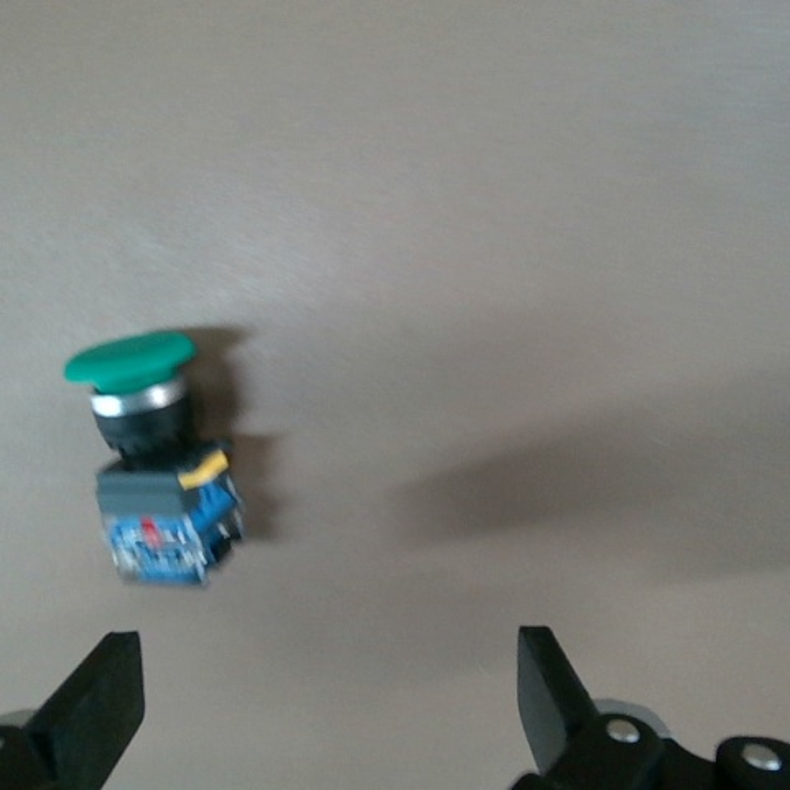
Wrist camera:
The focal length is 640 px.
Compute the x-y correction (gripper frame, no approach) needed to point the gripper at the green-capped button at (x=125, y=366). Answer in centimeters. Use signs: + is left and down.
[+6.3, -7.1]
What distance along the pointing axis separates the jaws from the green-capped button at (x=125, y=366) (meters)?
0.030
